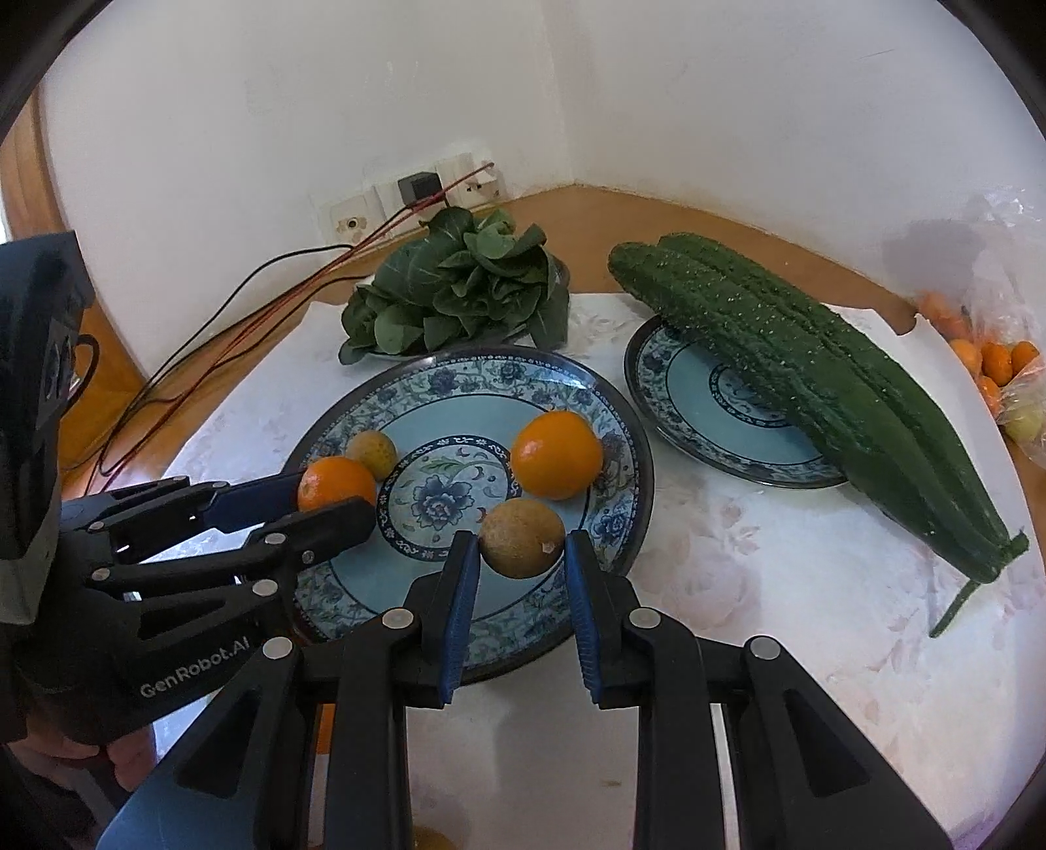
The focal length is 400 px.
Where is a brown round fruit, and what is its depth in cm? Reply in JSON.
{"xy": [521, 535], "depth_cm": 11.6}
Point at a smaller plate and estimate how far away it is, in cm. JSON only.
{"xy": [695, 399], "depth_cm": 18.9}
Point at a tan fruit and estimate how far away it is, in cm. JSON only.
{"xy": [372, 446], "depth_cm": 17.5}
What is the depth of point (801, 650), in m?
0.103
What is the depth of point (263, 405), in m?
0.263
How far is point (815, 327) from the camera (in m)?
0.155
